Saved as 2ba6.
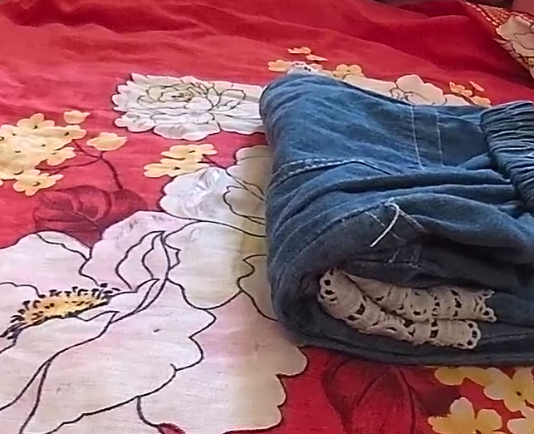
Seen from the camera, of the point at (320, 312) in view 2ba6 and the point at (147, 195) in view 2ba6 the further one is the point at (147, 195) in view 2ba6.
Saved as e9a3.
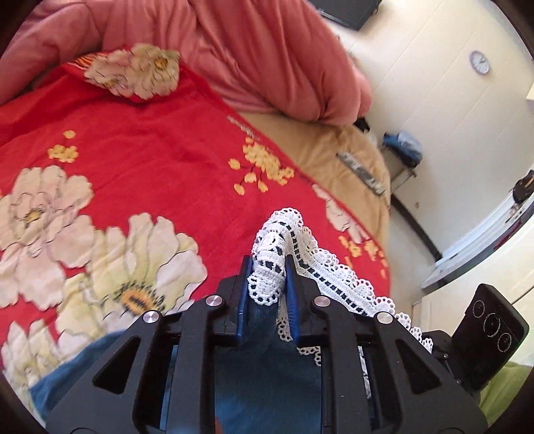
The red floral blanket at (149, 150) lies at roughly 21.5 cm from the camera.
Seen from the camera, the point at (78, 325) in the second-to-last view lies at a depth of 15.8 cm.
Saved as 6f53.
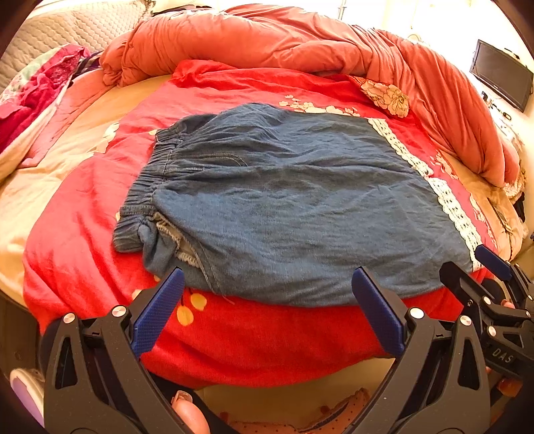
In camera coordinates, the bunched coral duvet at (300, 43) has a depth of 47.3 cm.
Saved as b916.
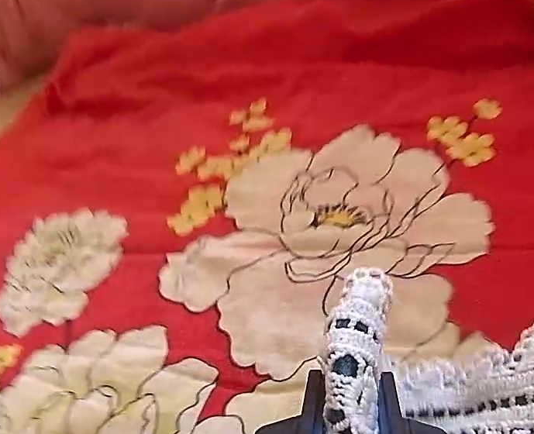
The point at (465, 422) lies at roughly 11.6 cm from the camera.
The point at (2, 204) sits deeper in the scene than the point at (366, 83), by 5.2 cm.
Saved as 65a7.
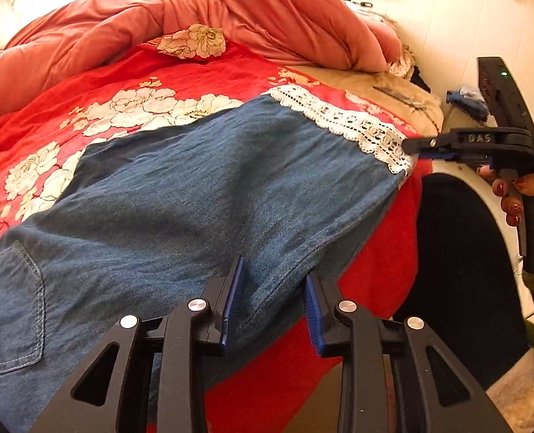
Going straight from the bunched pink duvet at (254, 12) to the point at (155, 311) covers 68.3 cm.
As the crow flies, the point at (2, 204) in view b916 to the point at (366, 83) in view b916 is 33.0 cm.
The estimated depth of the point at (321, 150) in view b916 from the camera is 29.3 cm.
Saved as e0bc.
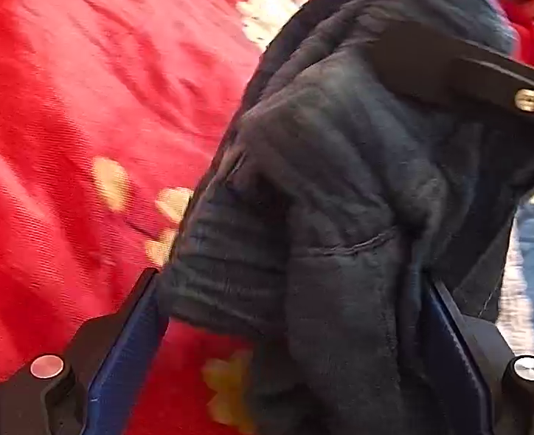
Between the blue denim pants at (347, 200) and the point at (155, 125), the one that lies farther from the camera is the point at (155, 125).
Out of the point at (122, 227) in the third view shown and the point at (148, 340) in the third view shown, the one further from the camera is the point at (122, 227) in the third view shown.
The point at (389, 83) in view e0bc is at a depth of 9.8 cm.
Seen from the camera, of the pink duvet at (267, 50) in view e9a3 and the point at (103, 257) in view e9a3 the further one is the pink duvet at (267, 50) in view e9a3.
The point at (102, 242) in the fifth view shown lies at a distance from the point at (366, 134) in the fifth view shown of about 25.1 cm.
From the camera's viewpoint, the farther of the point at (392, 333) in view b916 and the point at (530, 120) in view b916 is the point at (530, 120) in view b916.
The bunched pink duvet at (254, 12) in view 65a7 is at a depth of 43.2 cm.
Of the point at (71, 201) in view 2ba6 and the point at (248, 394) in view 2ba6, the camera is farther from the point at (71, 201) in view 2ba6.
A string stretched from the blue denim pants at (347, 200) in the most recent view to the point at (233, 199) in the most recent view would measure 2.7 cm.
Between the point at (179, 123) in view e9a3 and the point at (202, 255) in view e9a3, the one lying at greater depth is the point at (179, 123) in view e9a3.
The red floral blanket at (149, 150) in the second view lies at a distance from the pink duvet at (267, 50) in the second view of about 28.8 cm.
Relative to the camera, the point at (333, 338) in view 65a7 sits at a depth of 6.8 cm.
